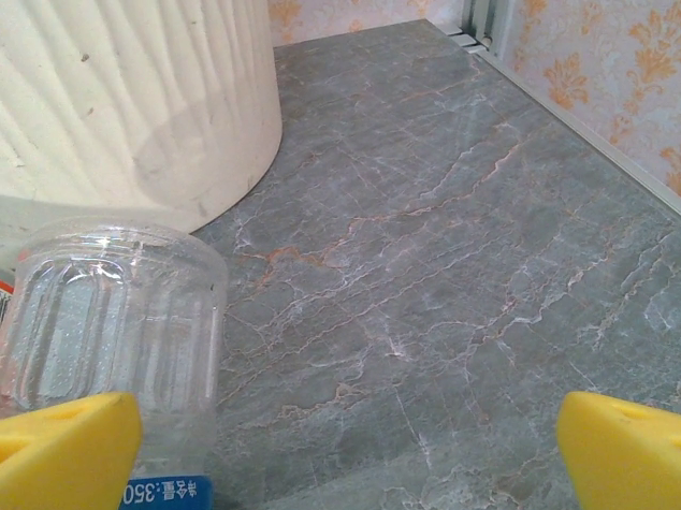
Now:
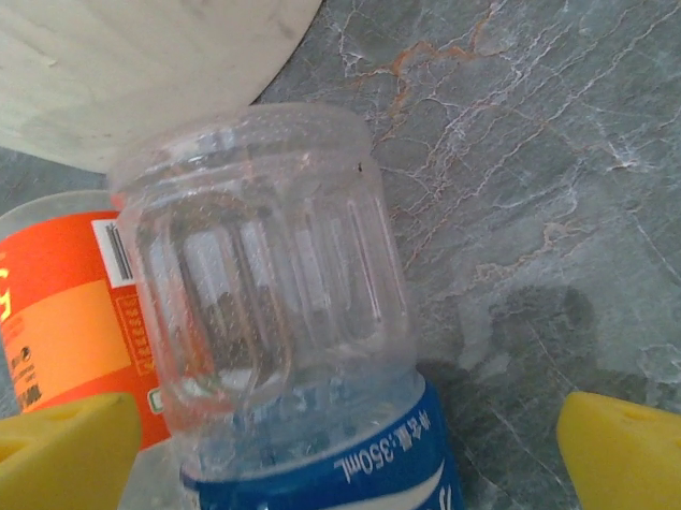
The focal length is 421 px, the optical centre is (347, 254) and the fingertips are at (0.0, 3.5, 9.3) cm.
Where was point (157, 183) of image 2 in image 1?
[67, 244]
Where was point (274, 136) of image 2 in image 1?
[162, 243]
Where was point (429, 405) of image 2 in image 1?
[201, 483]
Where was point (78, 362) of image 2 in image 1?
out of view
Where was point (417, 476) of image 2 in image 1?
out of view
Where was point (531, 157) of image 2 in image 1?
[340, 336]
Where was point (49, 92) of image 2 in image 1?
[3, 181]
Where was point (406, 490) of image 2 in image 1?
out of view
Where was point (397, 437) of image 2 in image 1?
[163, 487]
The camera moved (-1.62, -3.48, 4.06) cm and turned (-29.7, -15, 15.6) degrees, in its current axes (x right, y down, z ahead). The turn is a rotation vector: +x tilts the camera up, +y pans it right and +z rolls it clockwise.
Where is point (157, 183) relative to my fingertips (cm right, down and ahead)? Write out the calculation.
Same point in image 1: (67, 244)
Lens distortion: small
Corrected for the turn = (67, 244) rotated by (29.7, 15, -15.6) degrees = (163, 86)
Parallax in y = 86 - 183 = -97 px
Pixels from centre = 86 - 254 = -168 px
Depth = (focal length × move down - pixels from centre × move ahead) / parallax = (421 × (-3.48) - (-168) × 4.06) / (-97) = (-1465.08 - (-682.08)) / (-97) = -783 / (-97) = 8.1 cm
Right of the camera = (x - centre x) × depth / focal length = (157 - 347) × 8.1 / 421 = -3.7 cm
Down from the camera = (y - centre y) × depth / focal length = (183 - 254) × 8.1 / 421 = -1.4 cm
From the fingertips = (right, down, depth) - fingertips = (-3.7, -1.4, 8.1) - (0.0, 3.5, 9.3) = (-3.7, -4.9, -1.2) cm
If I closed now, would that point be between the fingertips? no
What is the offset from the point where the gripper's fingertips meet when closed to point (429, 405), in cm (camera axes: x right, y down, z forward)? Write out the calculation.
Same point in image 1: (201, 483)
Lens distortion: small
Corrected for the turn = (201, 483) rotated by (29.7, 15, -15.6) degrees = (357, 254)
Parallax in y = 254 - 405 = -151 px
Pixels from centre = 254 - 254 = 0 px
Depth = (focal length × move down - pixels from centre × move ahead) / parallax = (421 × (-3.48) - 0 × 4.06) / (-151) = (-1465.08 - 0) / (-151) = -1465.08 / (-151) = 9.7 cm
Right of the camera = (x - centre x) × depth / focal length = (429 - 347) × 9.7 / 421 = 1.9 cm
Down from the camera = (y - centre y) × depth / focal length = (405 - 254) × 9.7 / 421 = 3.5 cm
From the fingertips = (right, down, depth) - fingertips = (1.9, 3.5, 9.7) - (0.0, 3.5, 9.3) = (1.9, 0.0, 0.4) cm
If I closed now, would that point be between the fingertips? yes
